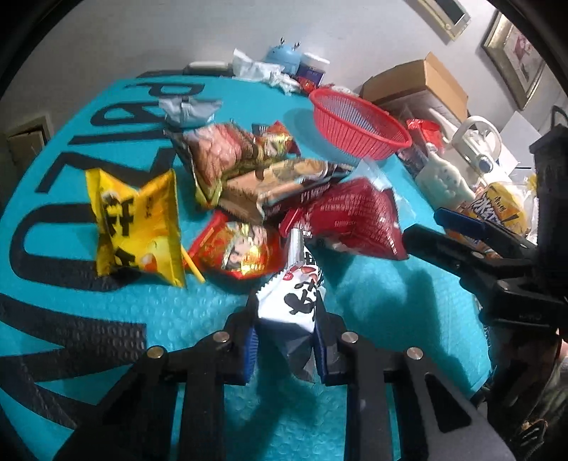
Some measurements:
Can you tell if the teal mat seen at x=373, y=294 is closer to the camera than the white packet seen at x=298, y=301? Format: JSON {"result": false}
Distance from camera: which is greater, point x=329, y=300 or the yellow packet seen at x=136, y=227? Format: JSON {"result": "point x=329, y=300"}
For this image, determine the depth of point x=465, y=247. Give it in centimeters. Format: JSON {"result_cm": 9}
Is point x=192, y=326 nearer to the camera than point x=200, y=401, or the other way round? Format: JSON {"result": "point x=200, y=401"}
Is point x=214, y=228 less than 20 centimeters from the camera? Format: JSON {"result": true}
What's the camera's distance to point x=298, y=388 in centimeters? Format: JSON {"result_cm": 12}
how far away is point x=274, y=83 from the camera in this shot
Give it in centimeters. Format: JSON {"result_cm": 37}
